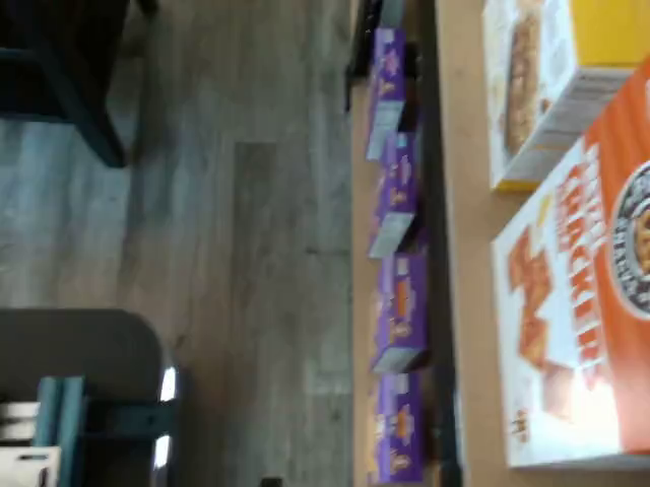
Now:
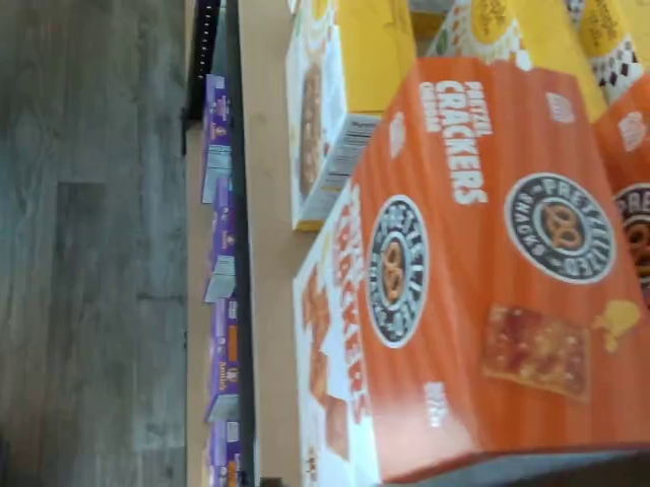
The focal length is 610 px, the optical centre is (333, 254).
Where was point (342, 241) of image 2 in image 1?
[571, 204]
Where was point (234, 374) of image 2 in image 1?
[403, 329]
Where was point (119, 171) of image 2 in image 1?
[288, 131]
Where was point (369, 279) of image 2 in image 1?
[612, 245]
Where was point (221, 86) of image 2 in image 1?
[391, 40]
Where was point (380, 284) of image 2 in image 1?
[630, 252]
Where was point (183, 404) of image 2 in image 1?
[348, 354]
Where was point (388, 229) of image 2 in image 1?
[644, 194]
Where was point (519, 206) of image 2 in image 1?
out of view
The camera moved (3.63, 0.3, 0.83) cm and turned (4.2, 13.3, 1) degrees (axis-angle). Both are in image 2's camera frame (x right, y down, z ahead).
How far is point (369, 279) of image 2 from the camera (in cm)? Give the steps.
In image 1: (612, 245)
Lens distortion: small
Corrected for the turn = (612, 245) rotated by (-4.2, -13.3, -1) degrees = (455, 286)
Shift in x = 455 - 369 = 86 px
Pixels from centre = 455 - 333 = 122 px
Depth = (focal length * move right - pixels from centre * move ahead) / shift = (610 * 3.63 - 122 * 0.83) / 86 = (2214.3 - 101.26) / 86 = 2113.04 / 86 = 24.6 cm
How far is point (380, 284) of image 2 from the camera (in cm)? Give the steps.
In image 1: (630, 252)
Lens distortion: small
Corrected for the turn = (630, 252) rotated by (-4.2, -13.3, -1) degrees = (471, 292)
Shift in x = 471 - 380 = 91 px
Pixels from centre = 471 - 333 = 138 px
Depth = (focal length * move right - pixels from centre * move ahead) / shift = (610 * 3.63 - 138 * 0.83) / 91 = (2214.3 - 114.54) / 91 = 2099.76 / 91 = 23.1 cm
